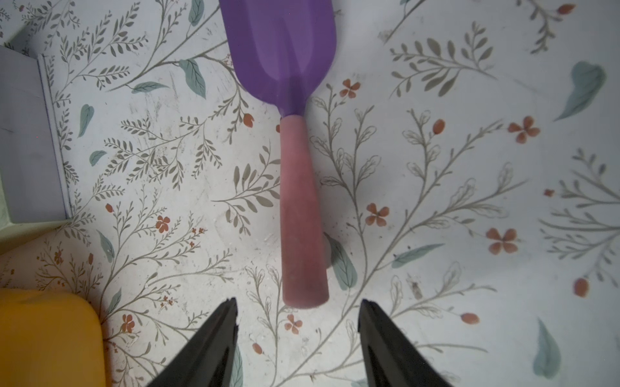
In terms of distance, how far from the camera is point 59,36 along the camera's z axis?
0.227m

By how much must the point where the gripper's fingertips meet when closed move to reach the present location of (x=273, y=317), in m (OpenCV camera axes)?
(-0.019, 0.031, 0.055)

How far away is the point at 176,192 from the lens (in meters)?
0.177

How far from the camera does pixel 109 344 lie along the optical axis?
0.195 metres

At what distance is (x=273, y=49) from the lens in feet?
0.475

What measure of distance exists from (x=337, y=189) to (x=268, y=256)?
0.213 feet

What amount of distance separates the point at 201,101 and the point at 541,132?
0.214 m

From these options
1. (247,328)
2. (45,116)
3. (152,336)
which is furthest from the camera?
(45,116)

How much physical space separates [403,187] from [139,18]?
25.7 cm

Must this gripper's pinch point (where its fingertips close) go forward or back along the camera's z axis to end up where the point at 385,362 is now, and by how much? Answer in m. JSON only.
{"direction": "back", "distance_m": 0.019}

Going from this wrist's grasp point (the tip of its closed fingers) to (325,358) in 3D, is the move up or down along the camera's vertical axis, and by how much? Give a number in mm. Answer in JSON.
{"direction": "down", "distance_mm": 50}

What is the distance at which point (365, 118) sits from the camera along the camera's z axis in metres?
0.135

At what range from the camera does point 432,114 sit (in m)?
0.124

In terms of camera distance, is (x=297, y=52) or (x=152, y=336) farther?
(x=152, y=336)

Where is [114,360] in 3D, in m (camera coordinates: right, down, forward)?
(-0.165, 0.141, 0.193)

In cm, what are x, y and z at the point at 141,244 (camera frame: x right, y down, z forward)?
(-13.6, 4.4, 18.6)

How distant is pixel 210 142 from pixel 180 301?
12.1cm

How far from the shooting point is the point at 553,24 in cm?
10.9

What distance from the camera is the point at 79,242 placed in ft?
0.688

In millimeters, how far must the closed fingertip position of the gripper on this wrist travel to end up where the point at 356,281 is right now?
52

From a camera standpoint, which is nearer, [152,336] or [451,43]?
[451,43]

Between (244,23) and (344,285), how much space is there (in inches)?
6.77

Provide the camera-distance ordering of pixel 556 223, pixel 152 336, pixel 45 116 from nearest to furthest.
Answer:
pixel 556 223 → pixel 152 336 → pixel 45 116

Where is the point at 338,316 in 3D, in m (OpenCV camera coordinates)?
(0.024, 0.075, 0.138)

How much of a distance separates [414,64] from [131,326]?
28.4 cm

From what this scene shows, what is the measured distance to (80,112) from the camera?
21.4 centimetres
